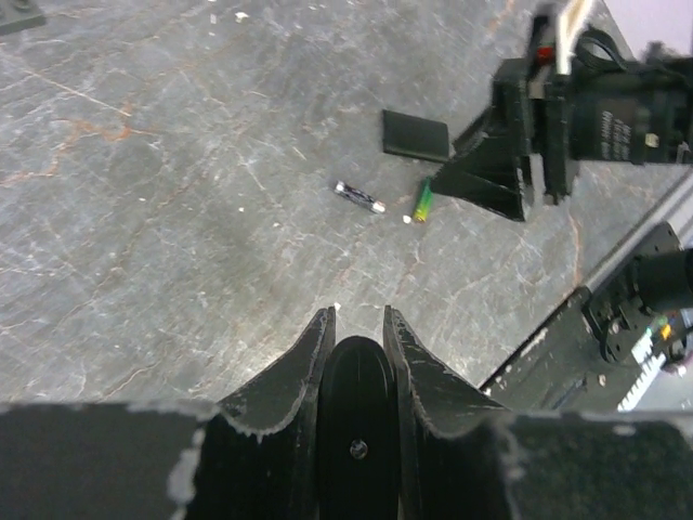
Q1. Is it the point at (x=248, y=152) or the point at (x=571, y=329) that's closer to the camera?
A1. That's the point at (x=248, y=152).

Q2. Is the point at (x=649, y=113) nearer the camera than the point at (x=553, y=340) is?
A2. yes

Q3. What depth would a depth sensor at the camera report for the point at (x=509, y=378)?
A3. 398 mm.

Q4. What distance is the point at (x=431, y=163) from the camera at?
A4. 411 mm, roughly.

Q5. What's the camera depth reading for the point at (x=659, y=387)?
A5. 480 mm, roughly.

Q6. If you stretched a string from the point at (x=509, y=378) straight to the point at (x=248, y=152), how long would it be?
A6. That's roughly 285 mm.

